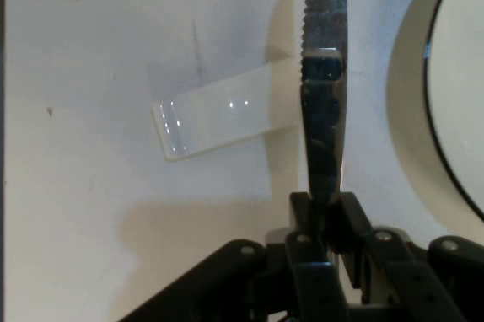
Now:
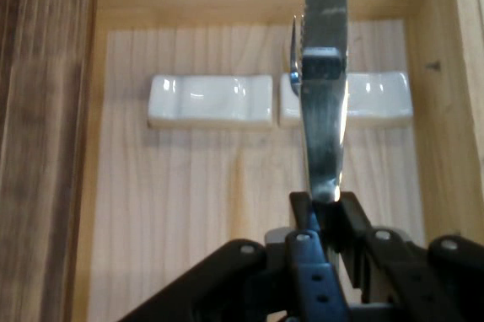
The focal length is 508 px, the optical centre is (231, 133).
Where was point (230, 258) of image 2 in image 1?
on the gripper
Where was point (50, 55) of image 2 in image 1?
out of view
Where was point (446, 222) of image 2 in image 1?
out of view
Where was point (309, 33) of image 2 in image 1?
moved
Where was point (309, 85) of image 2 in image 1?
moved
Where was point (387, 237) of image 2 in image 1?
on the gripper
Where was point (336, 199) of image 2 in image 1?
moved
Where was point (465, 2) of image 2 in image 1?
out of view
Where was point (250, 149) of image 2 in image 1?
out of view
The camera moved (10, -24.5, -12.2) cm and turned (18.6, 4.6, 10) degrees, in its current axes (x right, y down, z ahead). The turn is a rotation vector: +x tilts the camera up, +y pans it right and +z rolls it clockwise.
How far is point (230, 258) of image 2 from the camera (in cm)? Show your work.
Match in image 1: it moves with the camera, so can't triangulate
Estimated depth ≈ 12.9 cm
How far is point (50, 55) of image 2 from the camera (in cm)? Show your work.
Match in image 1: out of view, so can't triangulate
Estimated depth ≈ 34.4 cm
